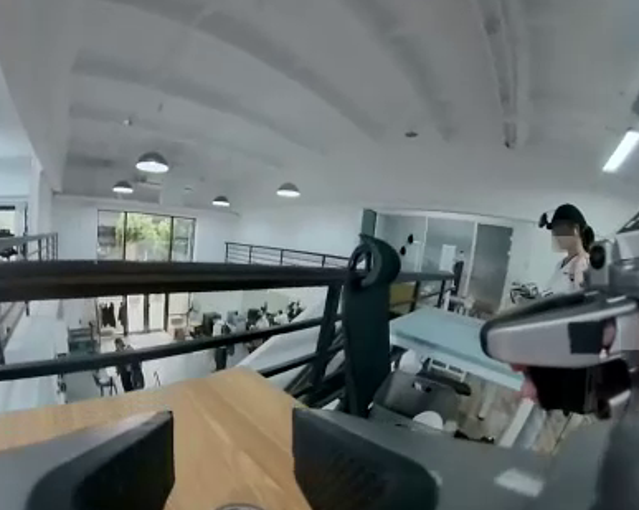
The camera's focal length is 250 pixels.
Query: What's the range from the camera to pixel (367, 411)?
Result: approx. 69.8 cm
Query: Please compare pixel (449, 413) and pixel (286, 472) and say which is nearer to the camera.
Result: pixel (286, 472)
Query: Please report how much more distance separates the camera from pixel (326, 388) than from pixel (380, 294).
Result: approx. 21.0 cm
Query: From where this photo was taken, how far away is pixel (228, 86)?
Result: approx. 367.1 cm
